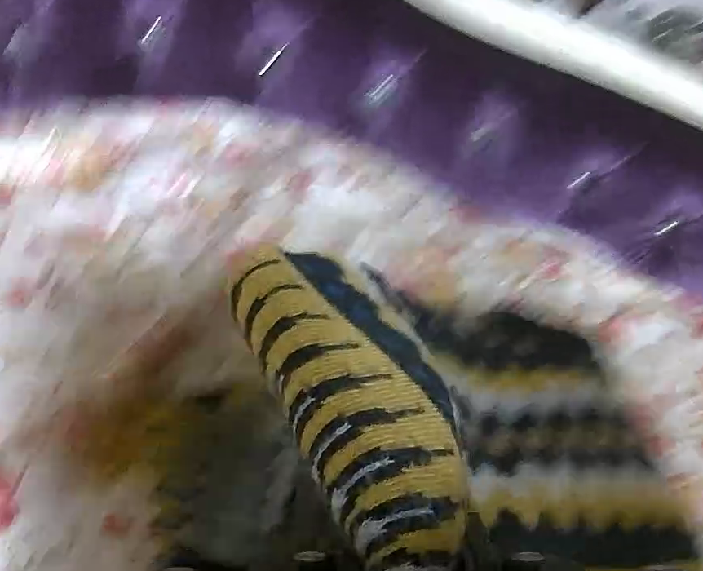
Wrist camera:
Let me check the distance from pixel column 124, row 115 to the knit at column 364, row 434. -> Approximately 13.7 in
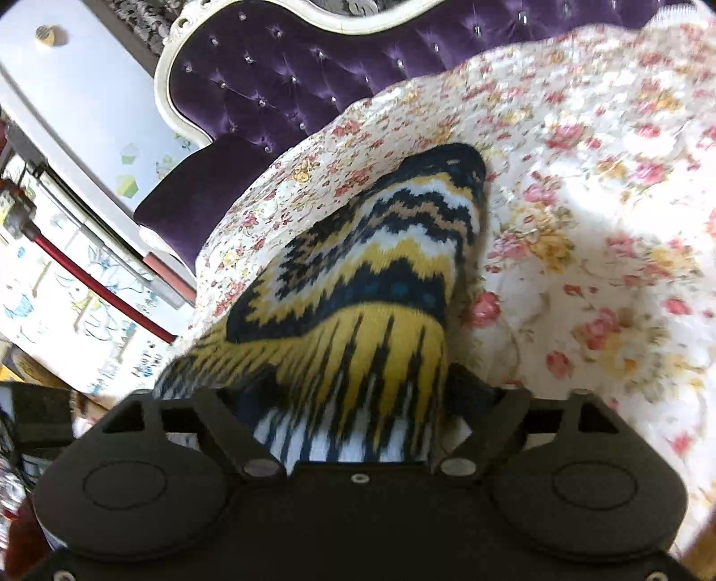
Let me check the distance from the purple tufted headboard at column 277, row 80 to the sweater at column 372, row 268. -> Approximately 28.6 in
